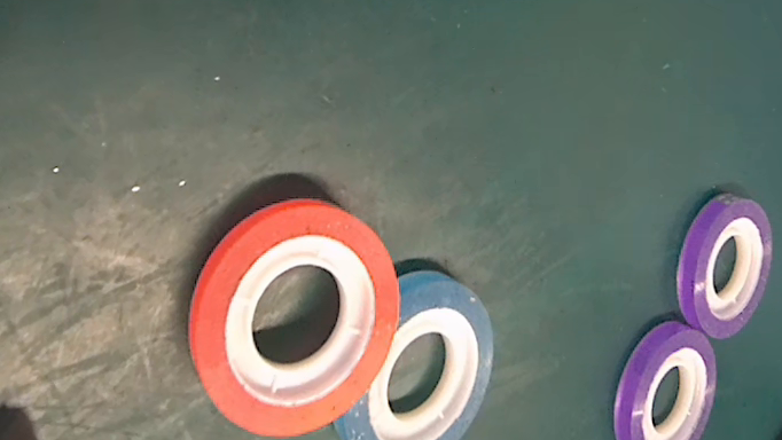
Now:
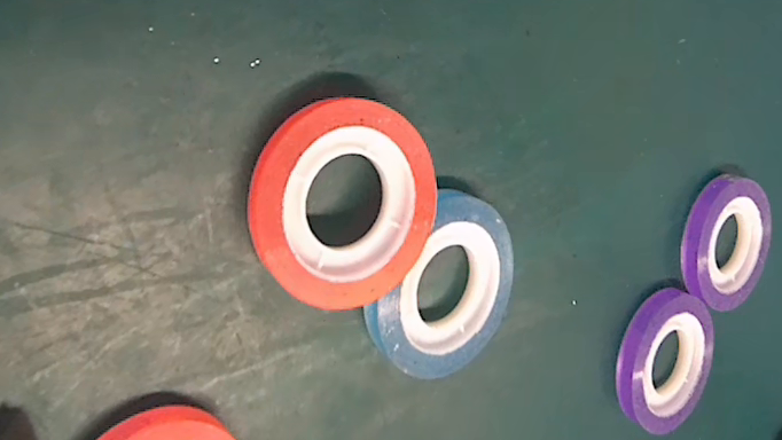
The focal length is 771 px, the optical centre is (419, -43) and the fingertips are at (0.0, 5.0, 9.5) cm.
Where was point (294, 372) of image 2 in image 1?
out of view
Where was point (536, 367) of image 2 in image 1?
[526, 431]
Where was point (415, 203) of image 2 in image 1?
[376, 307]
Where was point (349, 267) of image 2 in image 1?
[307, 386]
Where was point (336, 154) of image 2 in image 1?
[282, 269]
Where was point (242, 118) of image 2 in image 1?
[174, 243]
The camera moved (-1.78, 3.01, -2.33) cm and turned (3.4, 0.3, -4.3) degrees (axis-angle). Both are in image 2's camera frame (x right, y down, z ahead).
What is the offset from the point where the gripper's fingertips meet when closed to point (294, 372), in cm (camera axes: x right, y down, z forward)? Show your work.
Match in image 1: out of view, so can't triangulate
Depth ≈ 21.8 cm
Right of the camera ≈ -3.5 cm
Down from the camera ≈ 11.0 cm
Offset = (right, down, depth) - fingertips = (-3.5, 11.0, 21.8) - (0.0, 5.0, 9.5) = (-3.5, 6.0, 12.3) cm
Between the fingers? no
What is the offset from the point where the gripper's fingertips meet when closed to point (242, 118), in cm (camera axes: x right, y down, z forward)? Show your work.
Match in image 1: (174, 243)
Lens distortion: small
With the camera's turn undone = (174, 243) rotated by (-3.4, -0.3, 4.3) degrees = (141, 277)
Disparity in y = 277 - 118 = 159 px
Pixels from centre = 277 - (-43) = 320 px
Depth = (focal length × move down - pixels from centre × move ahead) / disparity = (771 × 3.01 - 320 × (-2.33)) / 159 = (2320.71 - (-745.6)) / 159 = 3066.31 / 159 = 19.3 cm
Right of the camera ≈ -4.4 cm
Down from the camera ≈ 3.8 cm
Offset = (right, down, depth) - fingertips = (-4.4, 3.8, 19.3) - (0.0, 5.0, 9.5) = (-4.4, -1.2, 9.8) cm
Between the fingers? no
